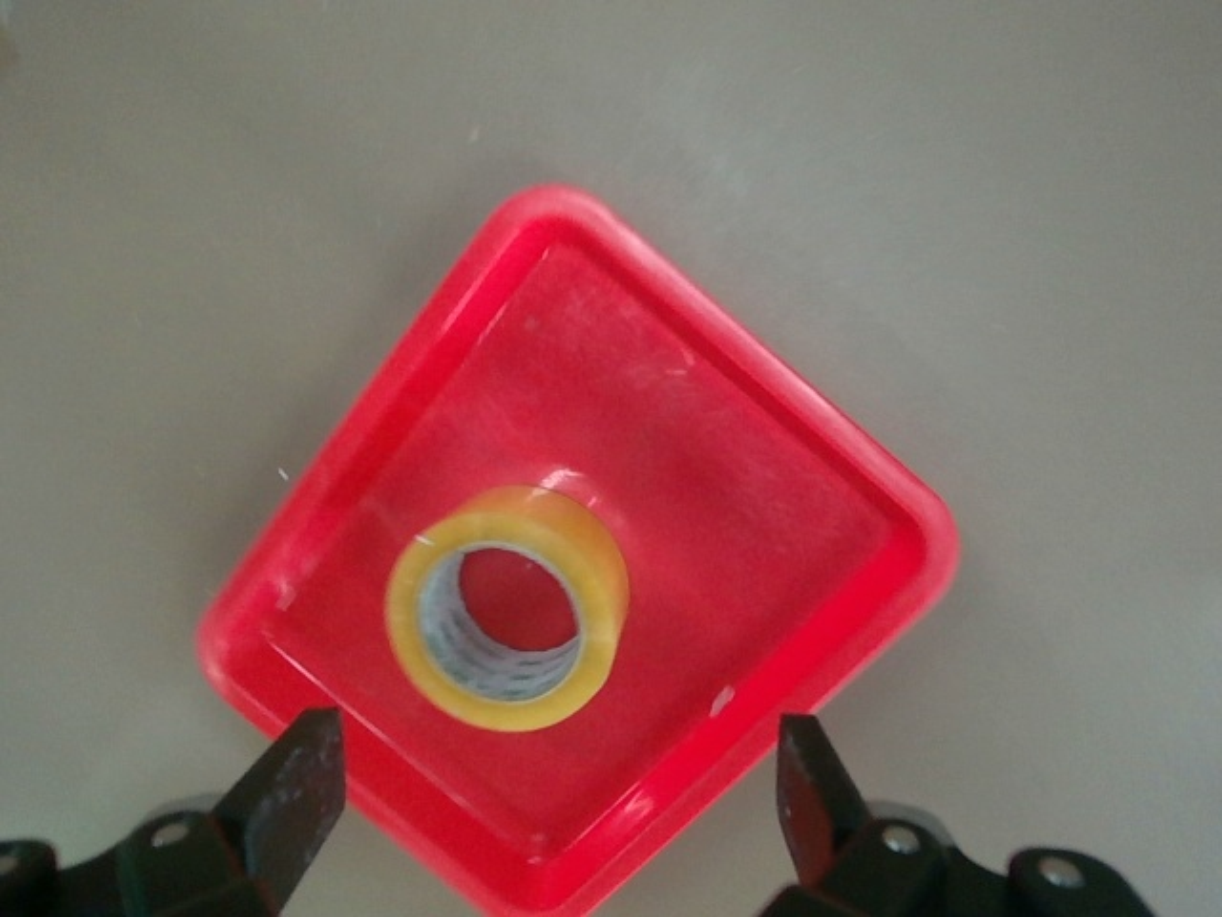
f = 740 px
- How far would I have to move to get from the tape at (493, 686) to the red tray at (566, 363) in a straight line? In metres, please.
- around 0.163 m
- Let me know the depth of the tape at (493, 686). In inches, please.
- around 14.4 in
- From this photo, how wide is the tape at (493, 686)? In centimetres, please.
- around 11.9 cm
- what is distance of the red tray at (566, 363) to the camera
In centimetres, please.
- around 36.4 cm
